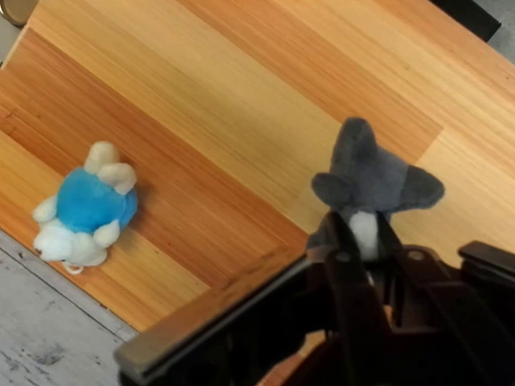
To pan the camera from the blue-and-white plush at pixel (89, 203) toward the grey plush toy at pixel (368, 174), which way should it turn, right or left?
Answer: right
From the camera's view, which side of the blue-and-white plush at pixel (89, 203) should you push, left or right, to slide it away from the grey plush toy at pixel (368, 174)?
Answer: right
